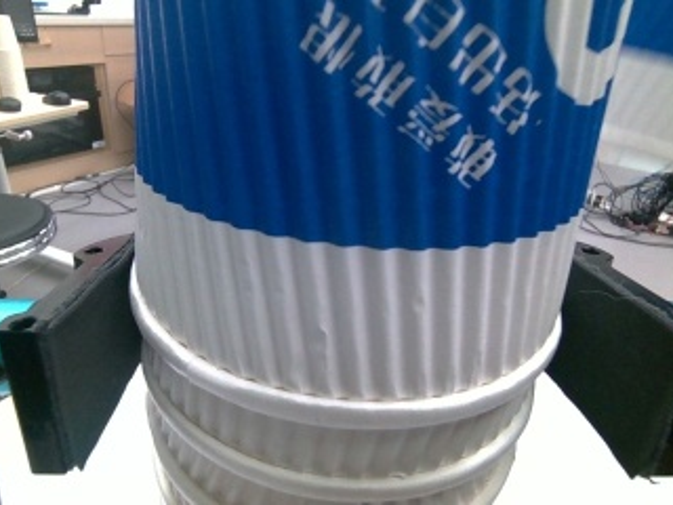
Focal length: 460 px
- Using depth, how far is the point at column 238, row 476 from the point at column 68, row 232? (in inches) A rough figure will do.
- Estimated: 92 in.
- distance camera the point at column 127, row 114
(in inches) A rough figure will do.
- Approximately 106 in.
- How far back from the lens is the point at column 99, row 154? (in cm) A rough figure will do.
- The camera is 270 cm from the point at column 99, row 154.
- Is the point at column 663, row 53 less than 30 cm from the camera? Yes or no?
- Yes.
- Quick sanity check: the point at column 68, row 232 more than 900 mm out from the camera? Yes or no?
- Yes.
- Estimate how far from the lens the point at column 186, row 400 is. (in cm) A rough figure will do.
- I'd estimate 6 cm.
